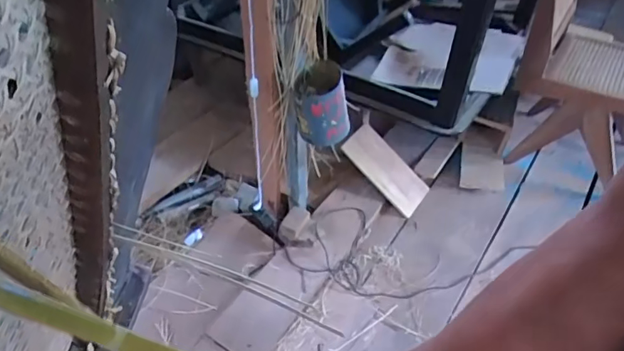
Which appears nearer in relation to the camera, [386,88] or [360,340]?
[360,340]

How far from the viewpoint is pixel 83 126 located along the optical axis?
283 millimetres

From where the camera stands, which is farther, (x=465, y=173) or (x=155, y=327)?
(x=465, y=173)

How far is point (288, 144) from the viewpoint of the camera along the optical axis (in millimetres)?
1664

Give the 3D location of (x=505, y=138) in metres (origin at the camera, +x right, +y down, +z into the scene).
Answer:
(0.819, -0.155, 2.117)

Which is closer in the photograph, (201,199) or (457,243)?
(457,243)

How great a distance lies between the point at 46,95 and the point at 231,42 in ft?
6.175

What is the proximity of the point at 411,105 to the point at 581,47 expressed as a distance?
2.364 feet

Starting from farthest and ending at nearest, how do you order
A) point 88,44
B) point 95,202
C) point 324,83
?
point 324,83 → point 95,202 → point 88,44

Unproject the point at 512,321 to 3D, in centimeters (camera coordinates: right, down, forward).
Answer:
(10.9, 8.0, 27.2)

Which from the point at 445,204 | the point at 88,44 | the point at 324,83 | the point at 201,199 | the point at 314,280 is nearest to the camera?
the point at 88,44

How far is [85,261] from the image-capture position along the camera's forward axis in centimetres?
40.3

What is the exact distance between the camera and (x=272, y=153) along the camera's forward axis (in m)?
1.687

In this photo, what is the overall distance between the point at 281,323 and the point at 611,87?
1448 mm

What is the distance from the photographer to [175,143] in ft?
6.699

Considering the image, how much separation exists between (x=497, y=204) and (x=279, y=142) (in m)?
0.873

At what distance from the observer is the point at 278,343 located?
150.9 cm

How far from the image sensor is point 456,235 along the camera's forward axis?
70.29 inches

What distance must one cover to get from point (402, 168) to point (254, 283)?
2.353ft

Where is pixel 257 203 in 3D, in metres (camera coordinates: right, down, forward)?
(-0.197, 0.101, 1.811)

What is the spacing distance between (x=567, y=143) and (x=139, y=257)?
67.71 inches

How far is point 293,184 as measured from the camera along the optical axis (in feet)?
5.925

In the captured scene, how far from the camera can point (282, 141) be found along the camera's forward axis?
64.99 inches
